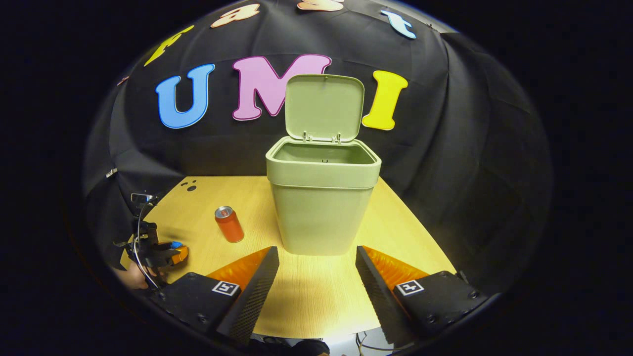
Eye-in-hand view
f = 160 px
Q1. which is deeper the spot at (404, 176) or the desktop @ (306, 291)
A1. spot at (404, 176)

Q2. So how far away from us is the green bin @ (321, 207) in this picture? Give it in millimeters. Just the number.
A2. 283

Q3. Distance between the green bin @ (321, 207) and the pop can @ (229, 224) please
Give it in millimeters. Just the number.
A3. 262

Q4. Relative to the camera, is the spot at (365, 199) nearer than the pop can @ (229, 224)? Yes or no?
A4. Yes.

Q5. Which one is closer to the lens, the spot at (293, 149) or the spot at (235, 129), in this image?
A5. spot at (293, 149)

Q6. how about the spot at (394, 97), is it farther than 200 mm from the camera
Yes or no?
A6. Yes.

